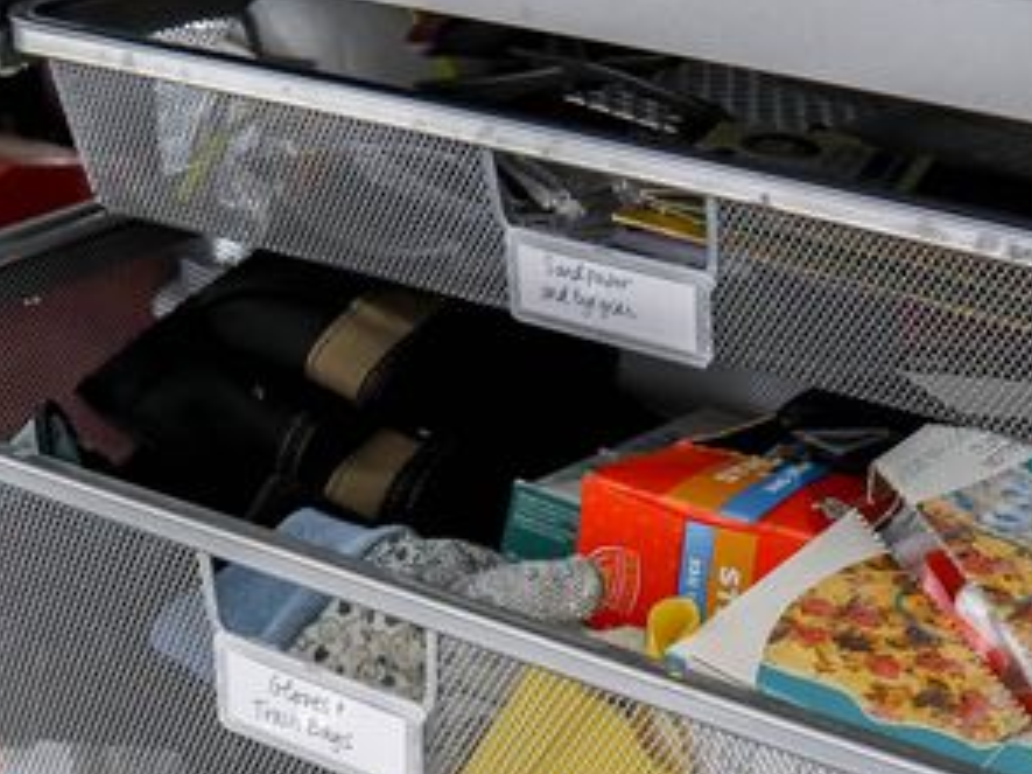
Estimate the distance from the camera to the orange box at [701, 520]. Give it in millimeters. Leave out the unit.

1165

